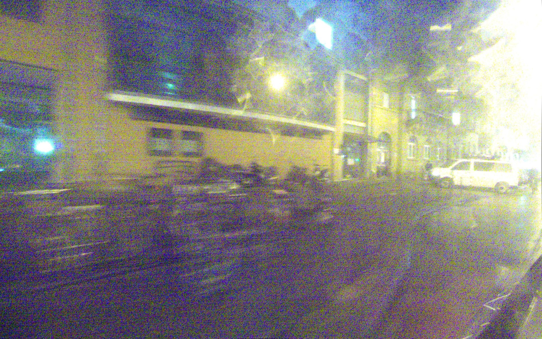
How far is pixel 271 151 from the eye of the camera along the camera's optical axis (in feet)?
47.3

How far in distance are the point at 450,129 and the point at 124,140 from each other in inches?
1261

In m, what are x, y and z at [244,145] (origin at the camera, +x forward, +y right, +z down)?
(13.35, -1.09, -0.93)

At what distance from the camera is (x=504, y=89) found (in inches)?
1748

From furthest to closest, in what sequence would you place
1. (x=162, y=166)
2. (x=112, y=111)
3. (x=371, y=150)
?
(x=371, y=150) → (x=162, y=166) → (x=112, y=111)

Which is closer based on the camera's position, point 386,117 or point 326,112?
point 326,112

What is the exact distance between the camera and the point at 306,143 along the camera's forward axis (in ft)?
52.7

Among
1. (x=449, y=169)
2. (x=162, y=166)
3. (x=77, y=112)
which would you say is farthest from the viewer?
(x=449, y=169)

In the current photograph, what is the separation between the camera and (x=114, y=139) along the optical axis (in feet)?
32.4

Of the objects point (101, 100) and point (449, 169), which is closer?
point (101, 100)

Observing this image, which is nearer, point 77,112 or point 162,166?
point 77,112

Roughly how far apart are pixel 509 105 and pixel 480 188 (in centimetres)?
4156

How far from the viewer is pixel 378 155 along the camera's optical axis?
21564 mm

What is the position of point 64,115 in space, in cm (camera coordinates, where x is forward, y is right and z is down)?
(894, -647, -155)

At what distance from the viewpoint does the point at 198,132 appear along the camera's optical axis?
472 inches

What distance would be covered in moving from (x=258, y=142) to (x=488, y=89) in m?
40.7

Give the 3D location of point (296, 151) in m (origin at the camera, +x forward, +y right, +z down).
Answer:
(15.59, 1.62, -0.77)

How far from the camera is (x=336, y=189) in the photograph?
13.5m

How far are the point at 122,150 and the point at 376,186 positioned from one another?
12504mm

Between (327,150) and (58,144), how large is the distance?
43.5 ft

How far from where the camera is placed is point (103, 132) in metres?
9.64

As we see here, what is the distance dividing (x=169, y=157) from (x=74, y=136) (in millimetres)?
3194

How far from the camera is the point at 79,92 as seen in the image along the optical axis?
9.19 metres
